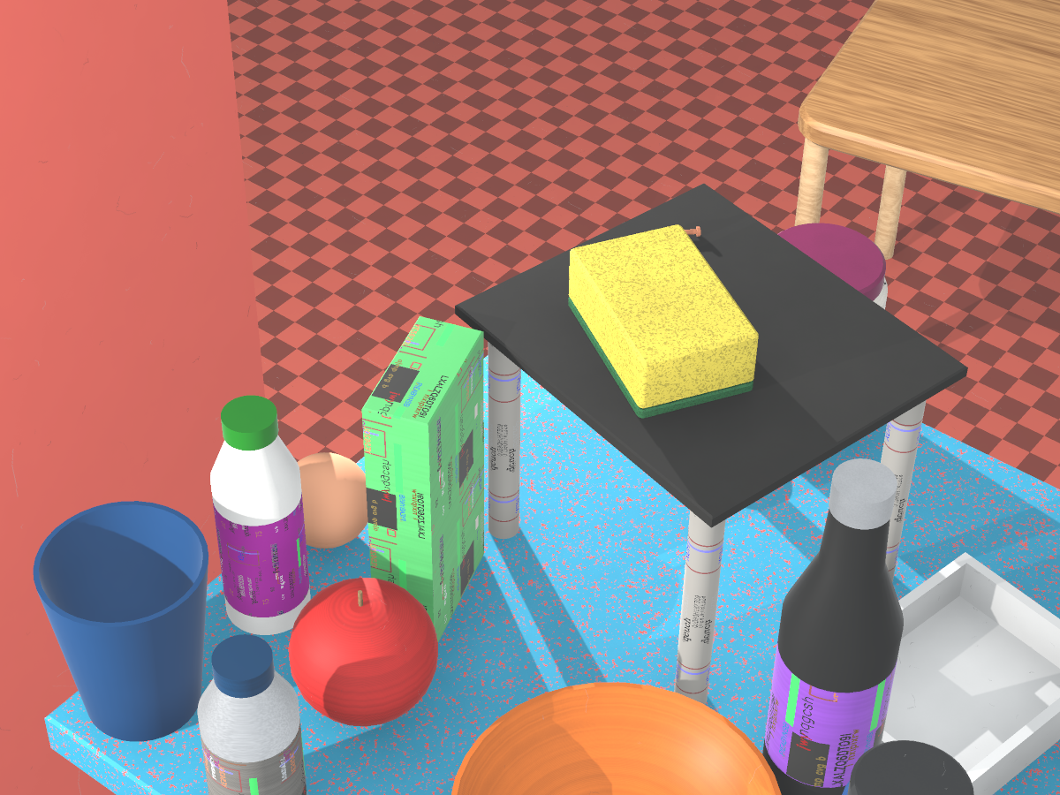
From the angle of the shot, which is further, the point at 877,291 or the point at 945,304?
the point at 945,304

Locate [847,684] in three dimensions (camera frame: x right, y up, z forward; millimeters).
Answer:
(155, -140, 1041)

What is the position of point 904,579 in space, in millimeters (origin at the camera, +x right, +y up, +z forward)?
(221, -108, 1260)

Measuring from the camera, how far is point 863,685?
3.426ft

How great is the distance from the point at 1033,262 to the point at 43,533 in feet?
5.445

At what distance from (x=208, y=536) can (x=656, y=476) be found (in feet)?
2.905

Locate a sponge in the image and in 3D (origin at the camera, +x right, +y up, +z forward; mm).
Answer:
(662,321), at (69, 40, 1107)

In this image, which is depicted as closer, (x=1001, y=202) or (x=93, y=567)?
(x=93, y=567)

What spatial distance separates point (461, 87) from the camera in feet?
10.582

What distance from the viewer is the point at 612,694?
3.747ft

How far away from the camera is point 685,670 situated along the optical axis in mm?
1164

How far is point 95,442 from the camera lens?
5.582 ft

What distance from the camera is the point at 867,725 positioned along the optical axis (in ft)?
3.508

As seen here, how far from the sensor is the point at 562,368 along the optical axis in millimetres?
1138

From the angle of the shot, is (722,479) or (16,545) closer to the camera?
(722,479)

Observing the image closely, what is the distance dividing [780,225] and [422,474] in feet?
6.300

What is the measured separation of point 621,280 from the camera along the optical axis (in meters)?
1.131

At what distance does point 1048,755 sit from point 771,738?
0.171m

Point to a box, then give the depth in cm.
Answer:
(427, 466), 111.8 cm
